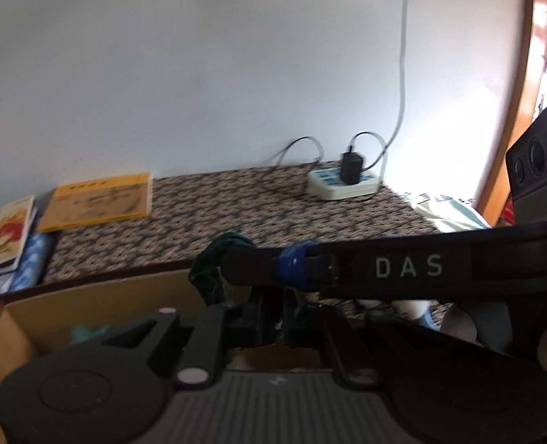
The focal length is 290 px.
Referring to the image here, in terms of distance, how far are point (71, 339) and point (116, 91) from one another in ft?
1.677

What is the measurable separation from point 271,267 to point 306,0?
2.271 feet

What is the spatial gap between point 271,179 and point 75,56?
0.546 meters

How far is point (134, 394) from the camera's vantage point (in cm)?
5.0

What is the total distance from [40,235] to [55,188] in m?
0.172

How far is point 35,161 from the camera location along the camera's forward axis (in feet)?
1.656

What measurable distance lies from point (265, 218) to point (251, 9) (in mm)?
465

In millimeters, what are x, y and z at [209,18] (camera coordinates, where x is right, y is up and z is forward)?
(-141, 435, 501)

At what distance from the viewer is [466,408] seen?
0.042 m

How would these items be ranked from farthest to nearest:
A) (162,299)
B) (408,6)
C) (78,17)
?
(408,6) > (78,17) > (162,299)

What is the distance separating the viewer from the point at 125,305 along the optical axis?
0.262 m

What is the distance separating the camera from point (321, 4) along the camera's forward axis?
555 mm

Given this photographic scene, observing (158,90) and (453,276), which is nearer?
(453,276)

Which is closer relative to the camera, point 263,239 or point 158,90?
point 263,239

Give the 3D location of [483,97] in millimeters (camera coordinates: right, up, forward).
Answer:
(889, 529, 919)

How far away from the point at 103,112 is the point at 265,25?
1.339ft

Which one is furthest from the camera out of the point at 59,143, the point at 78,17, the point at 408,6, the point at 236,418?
the point at 408,6

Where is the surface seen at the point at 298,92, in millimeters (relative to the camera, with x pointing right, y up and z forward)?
(61, 322, 675)

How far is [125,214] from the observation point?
19.80 inches

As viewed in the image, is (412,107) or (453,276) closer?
(453,276)

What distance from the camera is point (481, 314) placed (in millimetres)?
93

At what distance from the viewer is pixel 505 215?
1.516m

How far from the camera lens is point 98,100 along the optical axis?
1.669 feet
